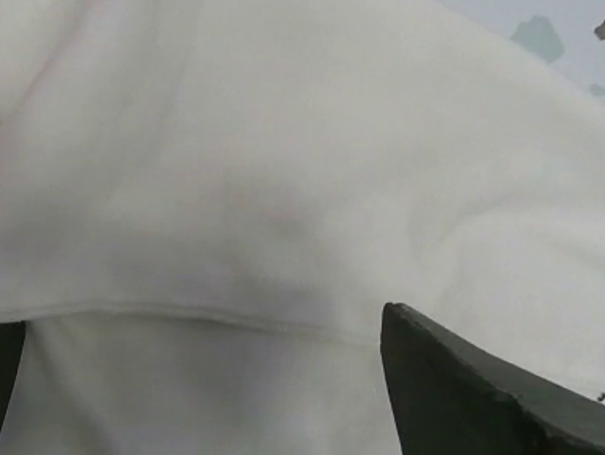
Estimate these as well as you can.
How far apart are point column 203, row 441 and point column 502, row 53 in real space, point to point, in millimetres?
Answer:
Looks like 145mm.
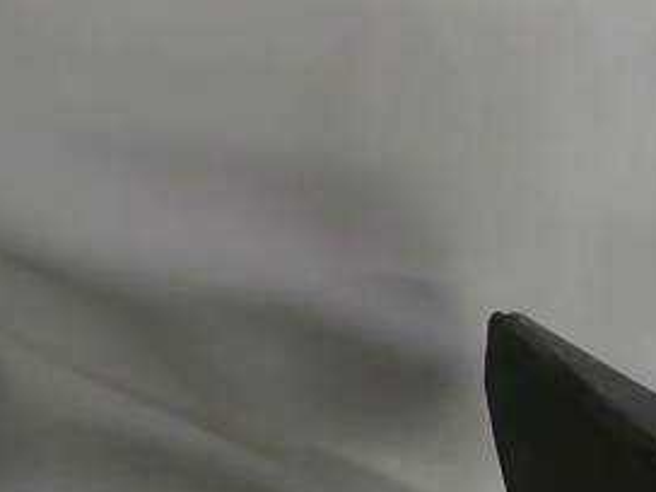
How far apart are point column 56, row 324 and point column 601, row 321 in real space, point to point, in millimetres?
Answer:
Looks like 96mm.
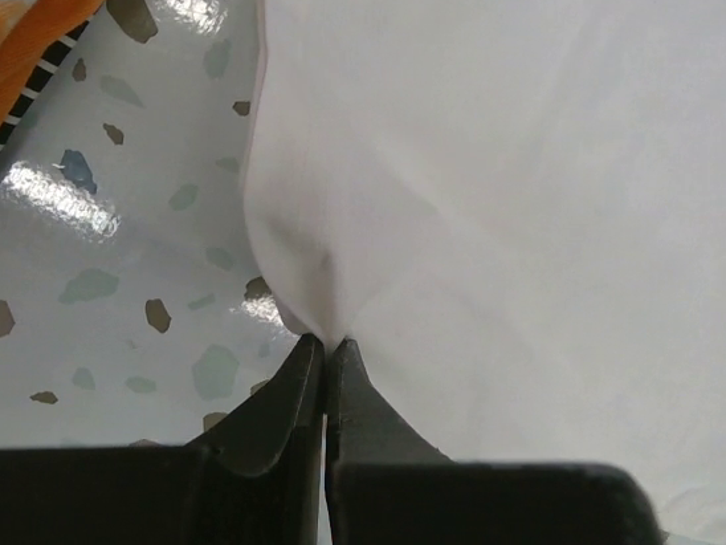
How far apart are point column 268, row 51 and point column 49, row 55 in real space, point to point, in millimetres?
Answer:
Looks like 67mm.
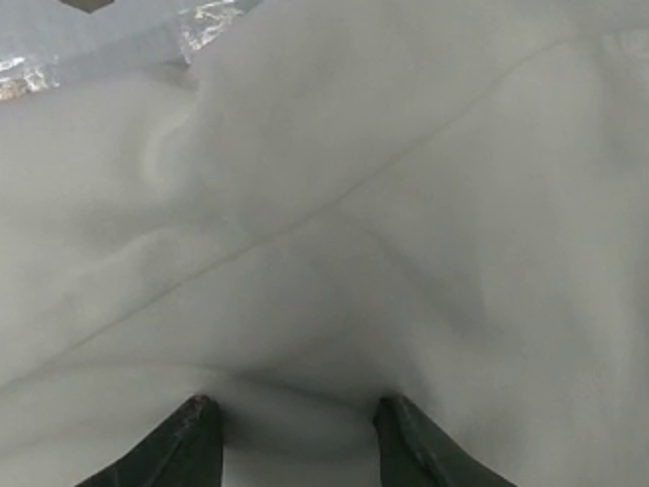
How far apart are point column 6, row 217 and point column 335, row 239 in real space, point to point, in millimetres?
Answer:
Looks like 57mm.
